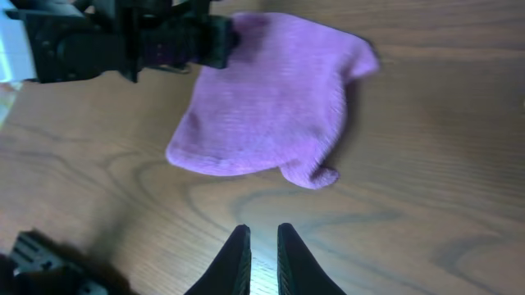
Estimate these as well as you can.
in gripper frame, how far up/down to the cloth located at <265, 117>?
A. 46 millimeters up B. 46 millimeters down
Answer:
B
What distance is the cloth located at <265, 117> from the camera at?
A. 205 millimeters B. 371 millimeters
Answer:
B
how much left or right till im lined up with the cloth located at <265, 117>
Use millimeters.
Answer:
5 millimeters right
